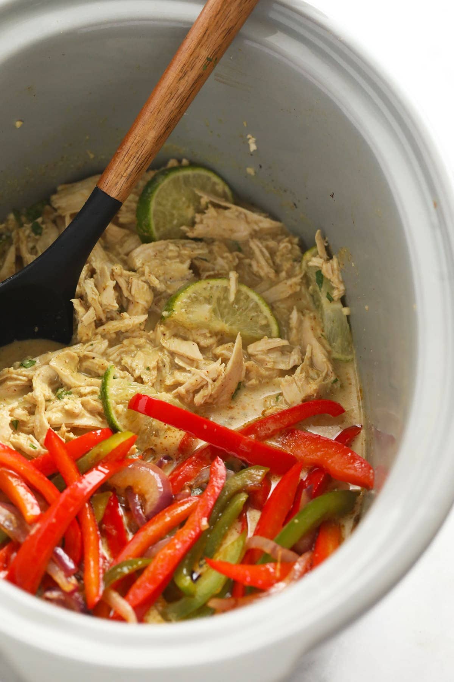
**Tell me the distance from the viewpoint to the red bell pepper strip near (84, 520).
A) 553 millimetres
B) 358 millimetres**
B

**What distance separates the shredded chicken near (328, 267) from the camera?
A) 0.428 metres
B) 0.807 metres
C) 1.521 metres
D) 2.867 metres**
A

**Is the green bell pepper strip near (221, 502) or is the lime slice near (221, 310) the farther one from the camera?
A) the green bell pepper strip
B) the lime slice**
B

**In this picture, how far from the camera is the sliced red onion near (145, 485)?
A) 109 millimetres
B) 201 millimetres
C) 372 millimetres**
C

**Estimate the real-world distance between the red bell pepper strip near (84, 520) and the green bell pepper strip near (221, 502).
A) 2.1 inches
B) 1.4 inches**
A

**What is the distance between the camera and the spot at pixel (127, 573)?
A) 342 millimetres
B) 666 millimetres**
A

